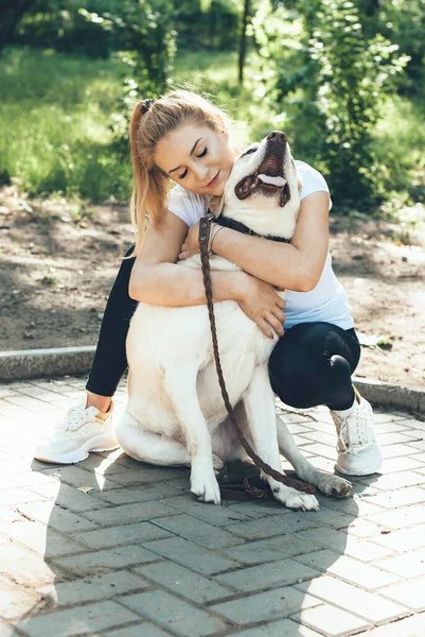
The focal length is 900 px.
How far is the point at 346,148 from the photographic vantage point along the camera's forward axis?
27.9 feet

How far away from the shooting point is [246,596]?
2.36 metres

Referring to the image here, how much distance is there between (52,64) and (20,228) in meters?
13.3

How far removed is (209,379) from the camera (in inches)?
130

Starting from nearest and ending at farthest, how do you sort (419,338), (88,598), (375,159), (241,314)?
1. (88,598)
2. (241,314)
3. (419,338)
4. (375,159)

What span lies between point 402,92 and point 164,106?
14.3 metres

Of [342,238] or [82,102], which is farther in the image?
[82,102]

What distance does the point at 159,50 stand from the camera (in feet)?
30.2

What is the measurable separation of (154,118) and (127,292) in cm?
68

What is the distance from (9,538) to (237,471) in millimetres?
1097

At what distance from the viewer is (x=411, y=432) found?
4.02m

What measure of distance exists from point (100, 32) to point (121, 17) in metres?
14.5

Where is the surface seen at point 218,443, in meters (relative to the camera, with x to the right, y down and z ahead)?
(0.02, 0.48, 3.47)

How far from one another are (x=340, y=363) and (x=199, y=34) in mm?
25362

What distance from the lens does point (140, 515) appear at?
2.92 meters

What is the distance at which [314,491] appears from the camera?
10.4 feet

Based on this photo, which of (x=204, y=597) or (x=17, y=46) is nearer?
(x=204, y=597)

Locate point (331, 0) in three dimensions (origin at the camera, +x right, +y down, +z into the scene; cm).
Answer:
(111, -298, 847)

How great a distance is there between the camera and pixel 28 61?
18969mm

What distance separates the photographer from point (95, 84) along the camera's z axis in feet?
49.0

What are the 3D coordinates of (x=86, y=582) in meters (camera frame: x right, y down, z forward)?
(-0.33, 0.69, 2.37)

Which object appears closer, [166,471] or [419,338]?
[166,471]

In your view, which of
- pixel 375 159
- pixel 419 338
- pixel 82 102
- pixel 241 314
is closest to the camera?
pixel 241 314
